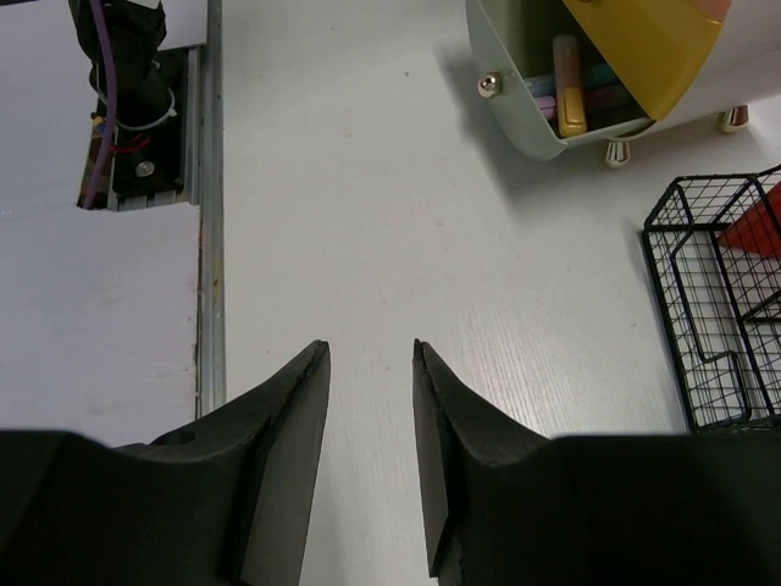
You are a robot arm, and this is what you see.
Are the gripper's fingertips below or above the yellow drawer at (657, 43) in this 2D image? below
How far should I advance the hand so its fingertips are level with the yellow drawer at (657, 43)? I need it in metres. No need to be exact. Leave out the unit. 0.27
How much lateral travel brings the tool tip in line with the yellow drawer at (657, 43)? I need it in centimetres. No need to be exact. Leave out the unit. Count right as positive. +19
